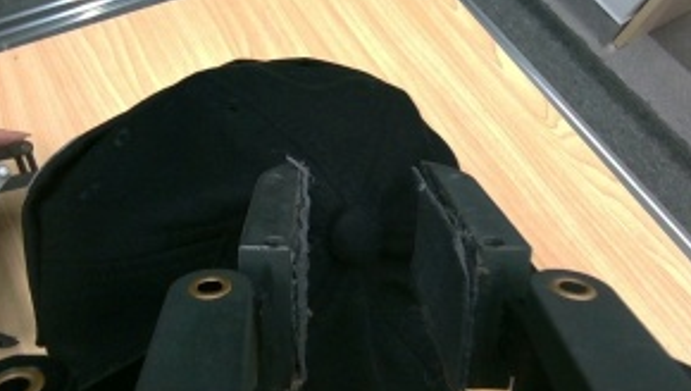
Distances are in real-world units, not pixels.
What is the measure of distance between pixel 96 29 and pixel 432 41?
332 mm

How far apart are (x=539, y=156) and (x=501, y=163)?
0.041 meters

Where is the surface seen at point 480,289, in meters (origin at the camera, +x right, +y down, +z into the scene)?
(0.019, 0.013, 0.076)

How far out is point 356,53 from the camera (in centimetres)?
51.0

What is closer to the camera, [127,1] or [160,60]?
[160,60]

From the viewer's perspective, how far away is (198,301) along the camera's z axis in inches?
2.64

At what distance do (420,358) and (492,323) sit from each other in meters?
0.095

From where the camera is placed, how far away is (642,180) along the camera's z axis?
1274mm

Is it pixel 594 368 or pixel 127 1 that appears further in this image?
pixel 127 1

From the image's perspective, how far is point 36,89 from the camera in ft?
1.426

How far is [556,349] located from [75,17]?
1.388 metres

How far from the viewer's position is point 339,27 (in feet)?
1.712

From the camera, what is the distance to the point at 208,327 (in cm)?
6.2

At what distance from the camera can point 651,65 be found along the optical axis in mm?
1442

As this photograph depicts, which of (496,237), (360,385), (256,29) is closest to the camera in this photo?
(496,237)

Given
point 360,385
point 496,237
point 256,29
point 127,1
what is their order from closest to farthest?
point 496,237 < point 360,385 < point 256,29 < point 127,1

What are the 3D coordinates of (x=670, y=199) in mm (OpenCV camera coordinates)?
(767, 7, 1260)

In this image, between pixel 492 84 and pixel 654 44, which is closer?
pixel 492 84

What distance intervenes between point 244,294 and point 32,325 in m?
0.358

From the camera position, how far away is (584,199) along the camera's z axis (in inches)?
18.88

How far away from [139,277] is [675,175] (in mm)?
1440

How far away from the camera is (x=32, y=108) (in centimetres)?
42.6

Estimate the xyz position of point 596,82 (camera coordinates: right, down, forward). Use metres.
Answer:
(0.664, -0.301, 1.390)
